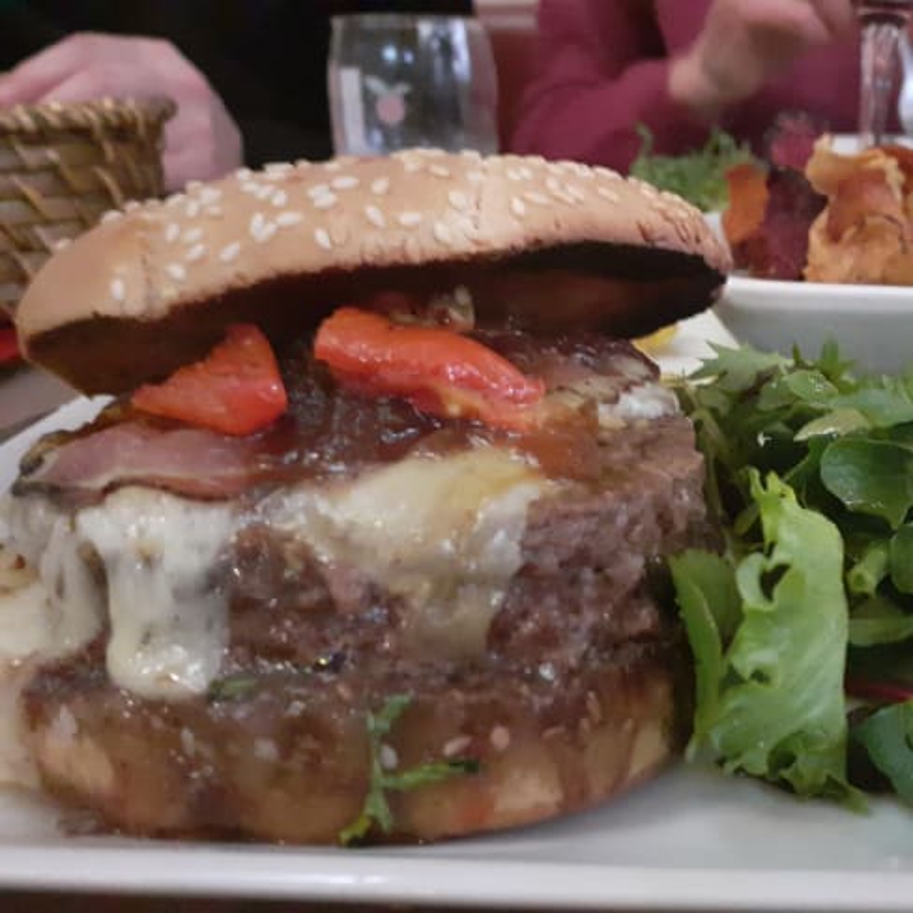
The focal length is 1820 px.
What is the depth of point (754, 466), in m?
0.36
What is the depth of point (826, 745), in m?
0.29
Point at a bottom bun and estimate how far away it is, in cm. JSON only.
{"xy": [328, 749], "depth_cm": 27.9}
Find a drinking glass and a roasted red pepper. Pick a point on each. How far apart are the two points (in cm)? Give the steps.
Drinking glass: pixel (410, 85), depth ≈ 74.4 cm
Roasted red pepper: pixel (427, 369), depth ≈ 30.5 cm
Gap across the image ≈ 13.8 cm
Depth gap = 74.4 − 30.5 = 43.9 cm
Total distance = √(gap across the image² + depth gap²) = √(13.8² + 43.9²) = 46.0 cm
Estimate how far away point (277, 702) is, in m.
0.28
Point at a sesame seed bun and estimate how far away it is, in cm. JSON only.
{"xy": [360, 257], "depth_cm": 30.6}
